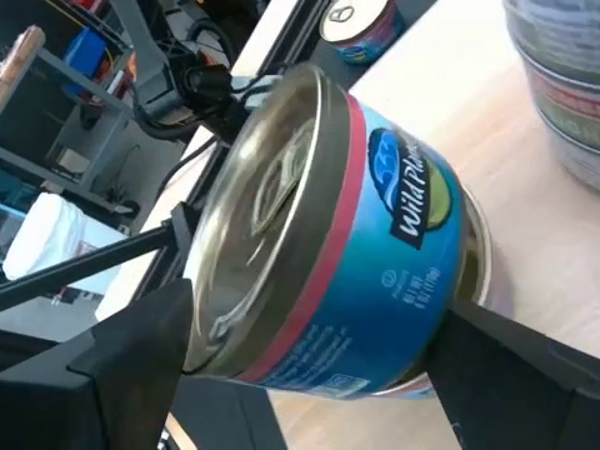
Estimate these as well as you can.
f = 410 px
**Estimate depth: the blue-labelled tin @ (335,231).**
7.7 centimeters

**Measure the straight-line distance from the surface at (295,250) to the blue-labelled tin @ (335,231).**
0.8 centimeters

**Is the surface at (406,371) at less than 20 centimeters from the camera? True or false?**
true

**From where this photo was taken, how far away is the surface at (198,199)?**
55.8 centimeters

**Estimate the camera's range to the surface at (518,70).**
18.3 centimeters

